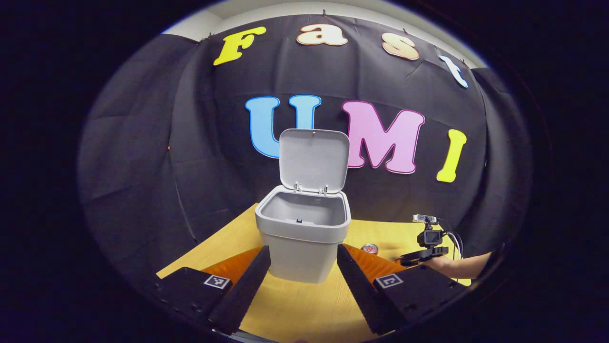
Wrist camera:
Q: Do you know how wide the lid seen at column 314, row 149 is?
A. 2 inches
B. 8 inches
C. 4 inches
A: B
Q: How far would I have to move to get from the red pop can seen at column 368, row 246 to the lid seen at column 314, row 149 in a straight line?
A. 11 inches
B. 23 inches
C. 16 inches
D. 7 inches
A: C
